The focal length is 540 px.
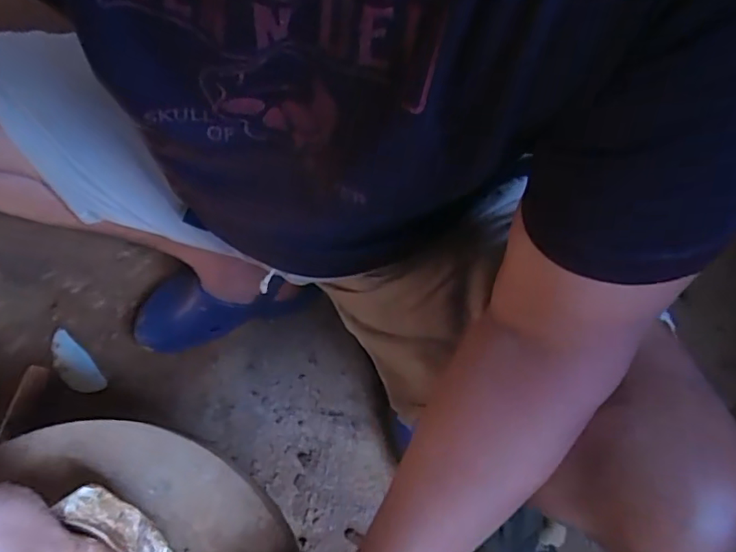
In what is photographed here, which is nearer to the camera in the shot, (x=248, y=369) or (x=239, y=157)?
(x=239, y=157)

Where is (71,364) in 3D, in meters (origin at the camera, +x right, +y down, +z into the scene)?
(-0.436, 0.130, 0.791)

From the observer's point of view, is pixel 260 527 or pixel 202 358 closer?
pixel 260 527

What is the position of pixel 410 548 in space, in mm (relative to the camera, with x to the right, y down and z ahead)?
(27, 173, 342)

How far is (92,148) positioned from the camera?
0.524m

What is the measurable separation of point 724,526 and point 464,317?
205 millimetres

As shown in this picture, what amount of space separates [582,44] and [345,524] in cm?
67.2

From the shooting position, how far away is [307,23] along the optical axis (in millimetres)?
241

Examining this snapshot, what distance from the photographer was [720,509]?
31.2 centimetres

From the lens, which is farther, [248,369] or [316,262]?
[248,369]

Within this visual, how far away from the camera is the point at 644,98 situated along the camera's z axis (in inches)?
7.75

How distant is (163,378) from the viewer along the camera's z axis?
77.4cm

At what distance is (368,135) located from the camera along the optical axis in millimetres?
279

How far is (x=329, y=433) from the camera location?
75.7 cm

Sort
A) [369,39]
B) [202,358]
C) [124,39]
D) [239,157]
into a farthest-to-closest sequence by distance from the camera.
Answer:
[202,358], [239,157], [124,39], [369,39]

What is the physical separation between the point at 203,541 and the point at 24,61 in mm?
466

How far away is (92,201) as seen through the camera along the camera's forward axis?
0.542 metres

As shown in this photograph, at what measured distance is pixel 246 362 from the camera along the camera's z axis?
79.0 centimetres

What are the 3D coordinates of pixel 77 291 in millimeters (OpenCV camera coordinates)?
(-439, 23, 814)

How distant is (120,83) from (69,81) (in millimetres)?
291

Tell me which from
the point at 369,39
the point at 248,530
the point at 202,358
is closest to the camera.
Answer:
the point at 369,39

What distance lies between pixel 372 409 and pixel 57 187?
47.3 cm

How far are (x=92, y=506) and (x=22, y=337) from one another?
519mm
